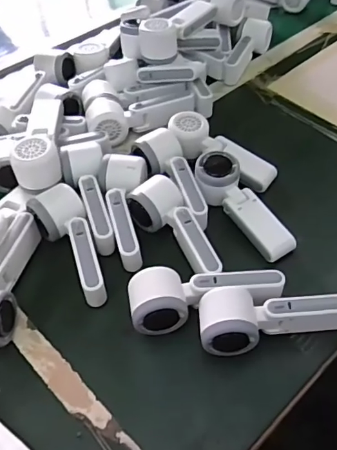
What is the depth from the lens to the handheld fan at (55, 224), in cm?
54.8
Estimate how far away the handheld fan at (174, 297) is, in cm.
50.2
